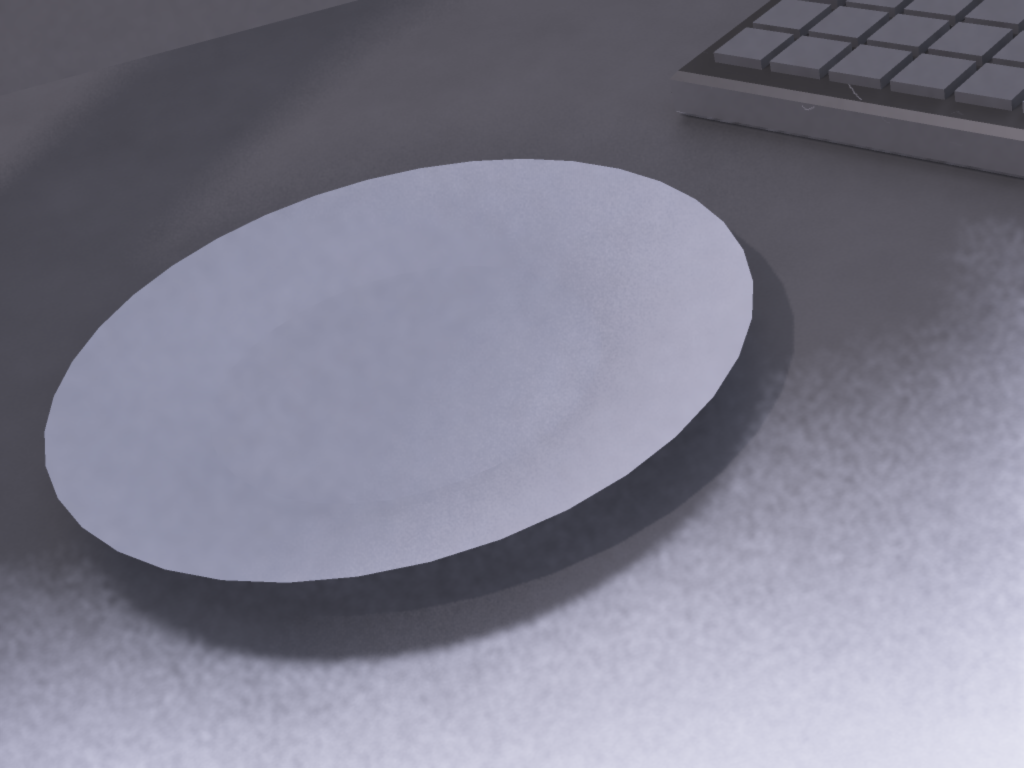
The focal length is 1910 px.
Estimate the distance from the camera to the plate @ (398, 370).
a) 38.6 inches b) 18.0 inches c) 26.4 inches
b) 18.0 inches
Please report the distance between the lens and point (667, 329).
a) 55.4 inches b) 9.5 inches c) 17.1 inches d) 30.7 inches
c) 17.1 inches
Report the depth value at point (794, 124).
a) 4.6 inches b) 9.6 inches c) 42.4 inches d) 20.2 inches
d) 20.2 inches
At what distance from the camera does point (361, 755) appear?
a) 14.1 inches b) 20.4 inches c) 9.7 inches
a) 14.1 inches
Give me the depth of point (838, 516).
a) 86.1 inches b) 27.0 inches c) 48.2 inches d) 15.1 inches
d) 15.1 inches
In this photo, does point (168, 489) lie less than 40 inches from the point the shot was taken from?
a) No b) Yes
b) Yes
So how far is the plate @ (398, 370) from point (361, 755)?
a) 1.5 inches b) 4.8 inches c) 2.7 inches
b) 4.8 inches
